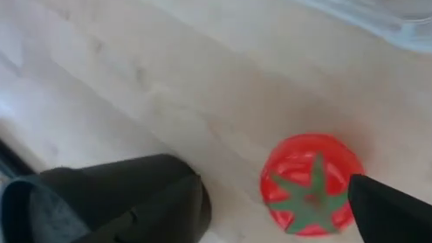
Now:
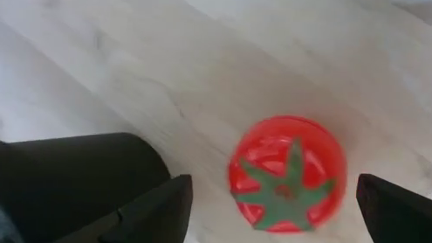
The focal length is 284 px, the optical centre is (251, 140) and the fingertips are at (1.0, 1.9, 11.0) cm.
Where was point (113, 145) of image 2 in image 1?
[153, 166]
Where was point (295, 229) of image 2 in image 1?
[322, 232]
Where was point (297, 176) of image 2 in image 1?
[321, 185]
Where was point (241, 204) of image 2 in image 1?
[273, 211]
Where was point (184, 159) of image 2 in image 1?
[220, 175]
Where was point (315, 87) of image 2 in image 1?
[332, 107]
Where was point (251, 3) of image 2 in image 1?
[269, 38]
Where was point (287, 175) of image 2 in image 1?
[312, 185]
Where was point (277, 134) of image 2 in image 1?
[301, 150]
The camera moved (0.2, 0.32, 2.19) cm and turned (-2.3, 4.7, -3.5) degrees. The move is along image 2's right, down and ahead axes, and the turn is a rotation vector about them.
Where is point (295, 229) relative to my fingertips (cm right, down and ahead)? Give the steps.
Match in image 1: (322, 232)
Lens distortion: small
Without the rotation = (322, 232) rotated by (2.3, -4.7, 3.5) degrees = (292, 222)
Disparity in y = 222 - 229 = -7 px, too small to triangulate
Depth by eye ≈ 12.5 cm
Right of the camera = (x - centre x) · depth / focal length = (295 - 251) · 12.5 / 284 = 1.9 cm
Down from the camera = (y - centre y) · depth / focal length = (229 - 140) · 12.5 / 284 = 3.9 cm
From the fingertips = (right, down, depth) - fingertips = (1.9, 3.9, 12.5) - (1.0, 1.9, 11.0) = (0.9, 2.0, 1.5) cm
Is that point where the fingertips would close? no
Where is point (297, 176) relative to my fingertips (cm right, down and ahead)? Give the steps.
Match in image 1: (321, 185)
Lens distortion: small
Without the rotation = (321, 185) rotated by (2.3, -4.7, 3.5) degrees = (294, 176)
Disparity in x = 294 - 297 = -3 px, too small to triangulate
Depth by eye ≈ 11.5 cm
Right of the camera = (x - centre x) · depth / focal length = (297 - 251) · 11.5 / 284 = 1.9 cm
Down from the camera = (y - centre y) · depth / focal length = (176 - 140) · 11.5 / 284 = 1.5 cm
From the fingertips = (right, down, depth) - fingertips = (1.9, 1.5, 11.5) - (1.0, 1.9, 11.0) = (0.9, -0.4, 0.5) cm
Is that point where the fingertips would close? maybe
